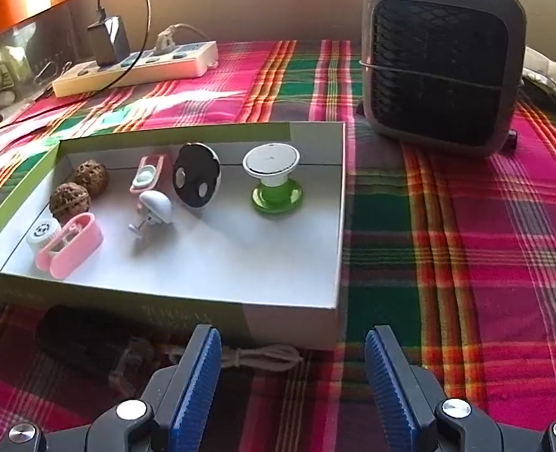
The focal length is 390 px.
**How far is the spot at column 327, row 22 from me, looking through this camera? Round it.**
54 centimetres.

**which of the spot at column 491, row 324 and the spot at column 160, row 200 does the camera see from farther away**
The spot at column 160, row 200.

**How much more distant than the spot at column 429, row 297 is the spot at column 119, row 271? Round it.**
3 centimetres.

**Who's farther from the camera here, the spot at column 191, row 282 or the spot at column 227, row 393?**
The spot at column 191, row 282.

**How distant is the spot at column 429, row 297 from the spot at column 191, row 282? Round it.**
13 centimetres.

